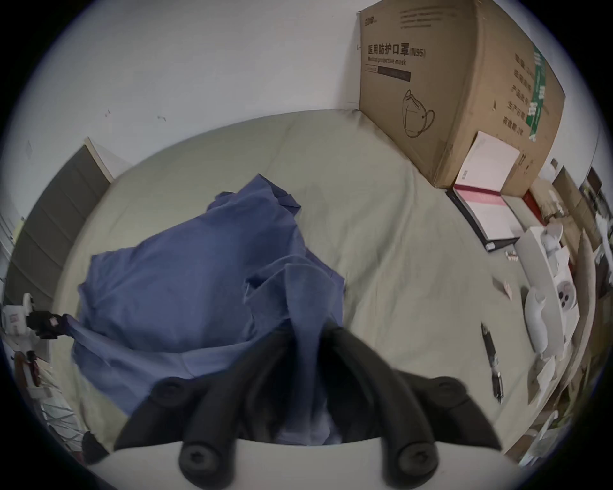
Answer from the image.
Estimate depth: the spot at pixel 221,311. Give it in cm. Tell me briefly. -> The spot at pixel 221,311 lies at roughly 19.8 cm from the camera.
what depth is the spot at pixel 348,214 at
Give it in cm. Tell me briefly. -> From the viewpoint of this photo, the spot at pixel 348,214 is 27.3 cm away.
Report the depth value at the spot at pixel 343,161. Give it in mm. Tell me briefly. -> The spot at pixel 343,161 appears at a camera distance of 360 mm.
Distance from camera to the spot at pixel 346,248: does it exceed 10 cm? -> Yep.
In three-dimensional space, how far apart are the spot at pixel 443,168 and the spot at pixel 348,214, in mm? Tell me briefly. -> The spot at pixel 443,168 and the spot at pixel 348,214 are 254 mm apart.
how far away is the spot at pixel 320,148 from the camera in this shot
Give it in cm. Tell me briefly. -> The camera sees the spot at pixel 320,148 at a depth of 39.4 cm.
